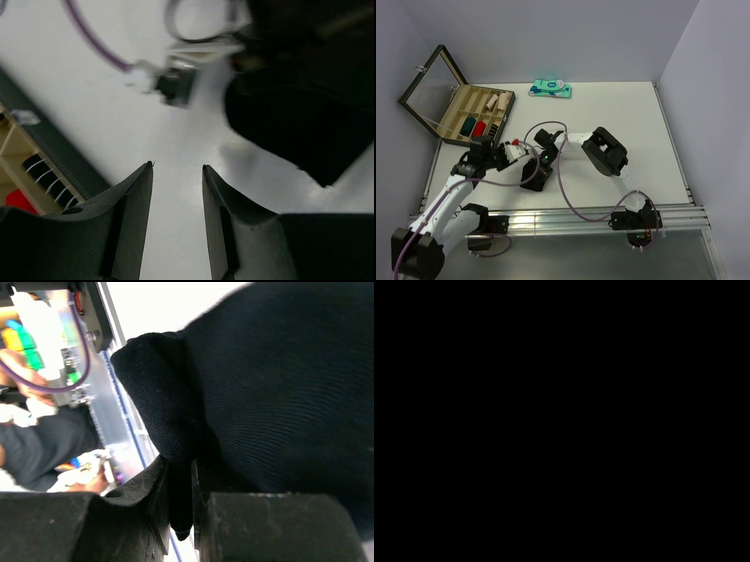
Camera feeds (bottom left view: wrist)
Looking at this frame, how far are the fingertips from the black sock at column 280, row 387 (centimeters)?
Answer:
8.9 cm
